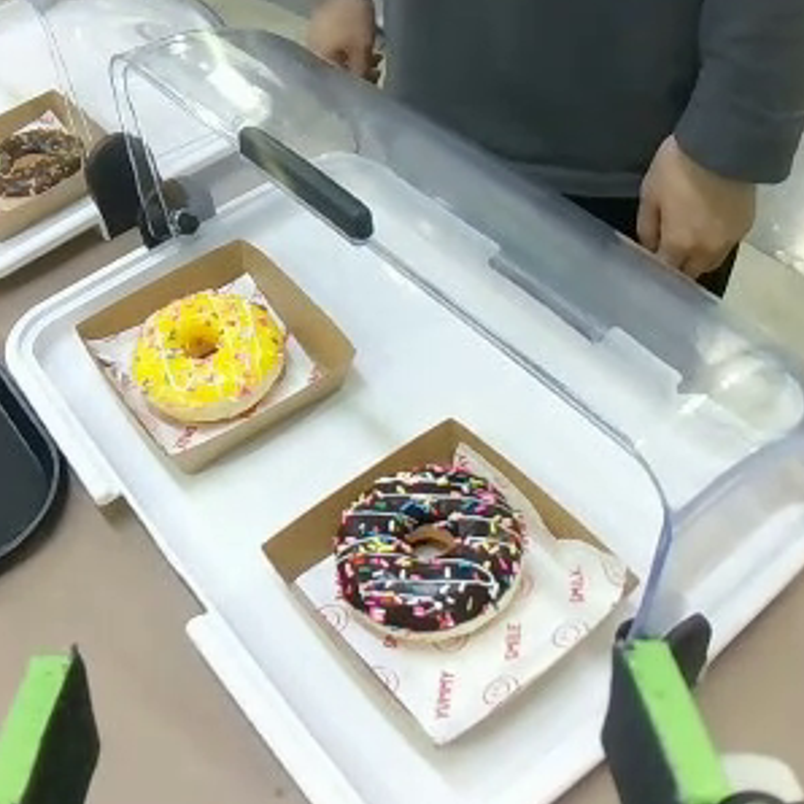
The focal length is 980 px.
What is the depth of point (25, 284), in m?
0.713
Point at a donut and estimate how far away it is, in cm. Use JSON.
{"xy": [427, 549], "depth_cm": 46.1}
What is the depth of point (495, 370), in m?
0.577
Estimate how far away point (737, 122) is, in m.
0.542
